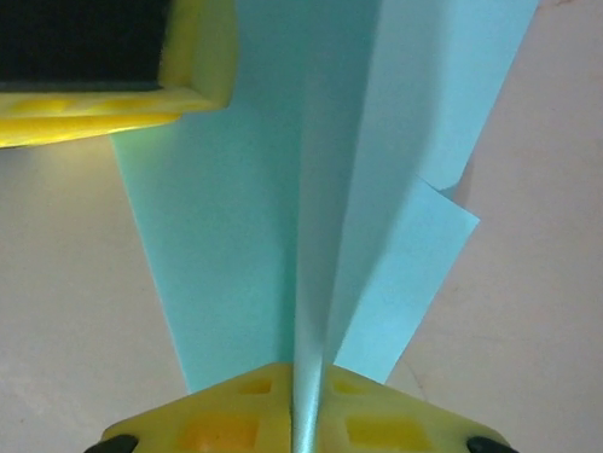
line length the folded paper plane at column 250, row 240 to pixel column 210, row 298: 1.6 centimetres.
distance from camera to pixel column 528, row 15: 11.3 centimetres.
